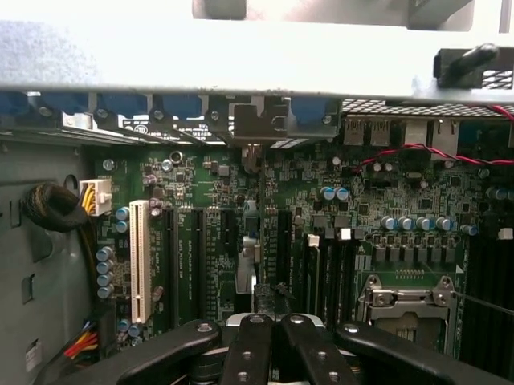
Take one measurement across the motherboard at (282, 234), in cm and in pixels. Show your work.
Real size ≈ 27.3 cm
Edges: (98, 231), (468, 239)
Apparent size = √((468 - 98)² + (239 - 231)²) = 370 px
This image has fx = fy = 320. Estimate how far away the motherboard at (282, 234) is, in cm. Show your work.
Depth = focal length · real size / apparent size = 320 · 27.3 / 370 = 23.6 cm
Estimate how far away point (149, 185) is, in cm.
22.5
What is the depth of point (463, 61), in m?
0.071
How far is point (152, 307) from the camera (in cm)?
23.1
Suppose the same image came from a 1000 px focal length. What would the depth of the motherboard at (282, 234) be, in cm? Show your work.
Depth = focal length · real size / apparent size = 1000 · 27.3 / 370 = 73.8 cm
